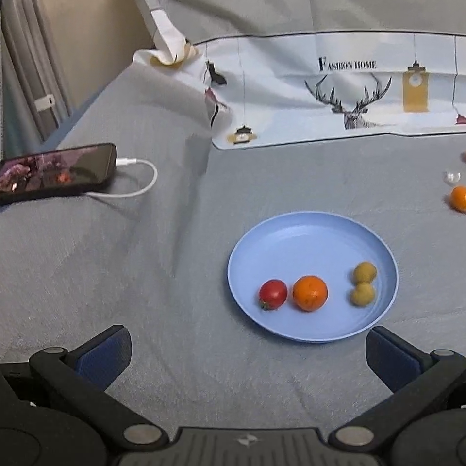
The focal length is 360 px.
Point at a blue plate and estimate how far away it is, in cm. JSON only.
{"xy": [300, 233], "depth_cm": 48.3}
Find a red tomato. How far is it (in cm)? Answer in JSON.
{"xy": [273, 292], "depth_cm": 39.6}
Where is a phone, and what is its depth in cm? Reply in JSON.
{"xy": [48, 174], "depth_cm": 33.8}
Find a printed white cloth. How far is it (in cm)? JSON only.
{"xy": [407, 96], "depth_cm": 71.0}
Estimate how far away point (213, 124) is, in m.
0.639
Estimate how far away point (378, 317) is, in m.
0.367
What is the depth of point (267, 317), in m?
0.396
